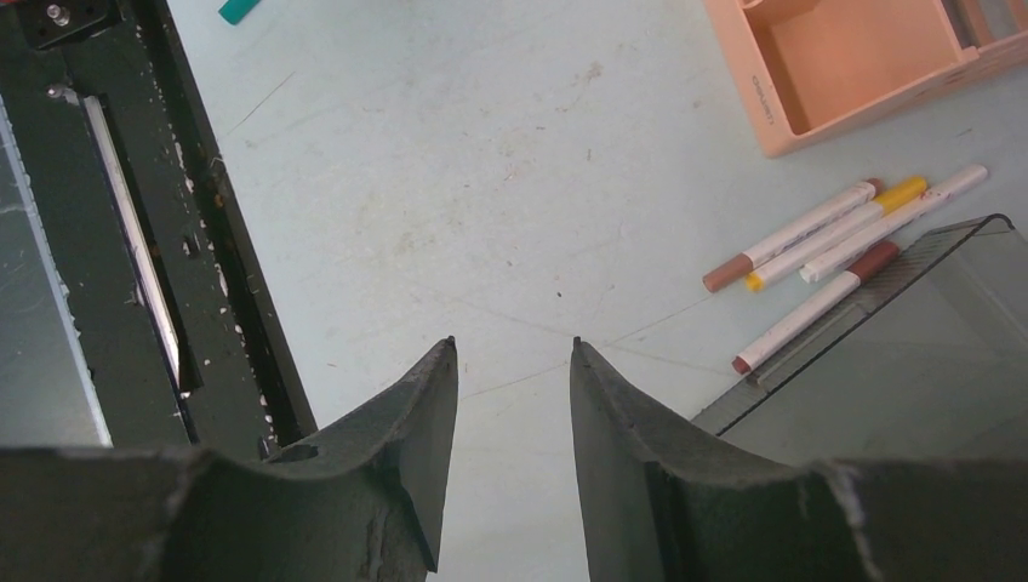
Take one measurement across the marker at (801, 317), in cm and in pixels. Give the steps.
Actual size ~ 12.5 cm
Edge pixels: (736, 370), (895, 244)
Apparent size = sqrt((895 - 736)**2 + (370 - 244)**2) = 203 px
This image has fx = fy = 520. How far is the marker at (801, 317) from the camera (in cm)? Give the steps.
Depth = focal length * actual size / apparent size = 520 * 12.5 / 203 = 32.0 cm
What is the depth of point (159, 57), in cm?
38.4
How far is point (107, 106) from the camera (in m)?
0.383
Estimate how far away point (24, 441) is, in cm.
38.2
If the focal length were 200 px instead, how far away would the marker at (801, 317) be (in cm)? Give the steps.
Depth = focal length * actual size / apparent size = 200 * 12.5 / 203 = 12.3 cm
